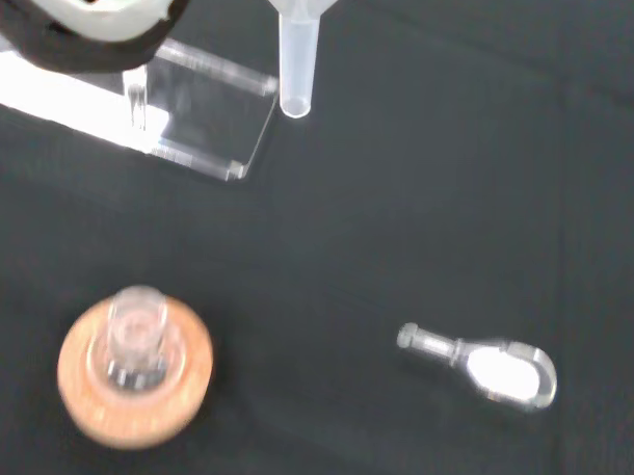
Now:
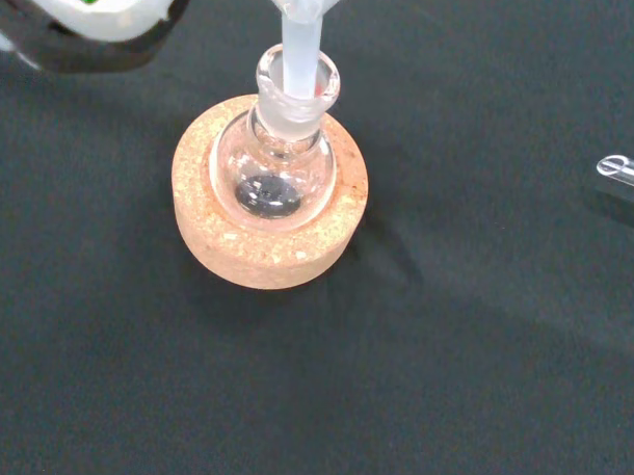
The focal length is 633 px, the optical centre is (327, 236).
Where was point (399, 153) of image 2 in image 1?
[248, 326]
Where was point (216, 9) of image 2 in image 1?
[109, 213]
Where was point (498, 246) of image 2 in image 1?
[320, 401]
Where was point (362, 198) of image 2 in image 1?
[206, 376]
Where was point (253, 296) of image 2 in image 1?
[121, 453]
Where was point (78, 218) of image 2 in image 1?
out of view
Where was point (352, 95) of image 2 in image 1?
[214, 279]
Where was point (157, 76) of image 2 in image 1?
[57, 272]
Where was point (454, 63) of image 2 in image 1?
[297, 250]
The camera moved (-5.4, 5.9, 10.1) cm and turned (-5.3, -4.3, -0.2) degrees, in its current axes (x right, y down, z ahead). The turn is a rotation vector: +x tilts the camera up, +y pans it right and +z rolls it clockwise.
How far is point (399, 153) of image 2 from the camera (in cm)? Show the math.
Match in image 1: (248, 326)
Lens distortion: small
Without the rotation = (248, 326) rotated by (5.3, 4.3, 0.2) degrees = (296, 266)
Parallax in y = 266 - 153 = 113 px
Pixels from centre = 266 - 236 = 30 px
Depth = (focal length × move down - pixels from centre × move ahead) / parallax = (633 × 5.9 - 30 × 10.1) / 113 = (3734.7 - 303) / 113 = 3431.7 / 113 = 30.4 cm
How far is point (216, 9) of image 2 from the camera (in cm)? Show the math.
Match in image 1: (109, 213)
Lens distortion: small
Without the rotation = (109, 213) rotated by (5.3, 4.3, 0.2) degrees = (160, 154)
Parallax in y = 154 - 9 = 145 px
Pixels from centre = 154 - 236 = -82 px
Depth = (focal length × move down - pixels from centre × move ahead) / parallax = (633 × 5.9 - (-82) × 10.1) / 145 = (3734.7 - (-828.2)) / 145 = 4562.9 / 145 = 31.5 cm
